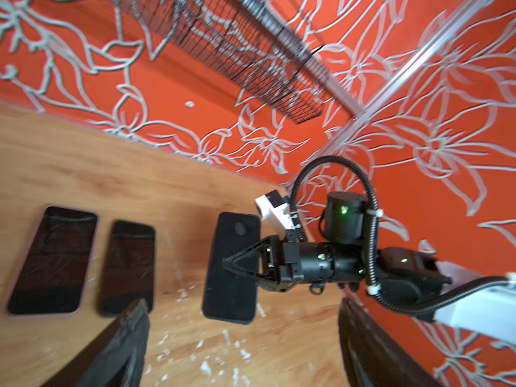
(1) If you guide a person facing the camera toward the pink-rimmed phone at pixel [54, 261] by clock directions, with 12 straight ahead, is it closer to 3 o'clock or 9 o'clock?
Solution: 3 o'clock
(2) To bring the plain black phone at pixel [129, 264] within the gripper's grasp, should the gripper travel toward the camera image's right side?
Solution: no
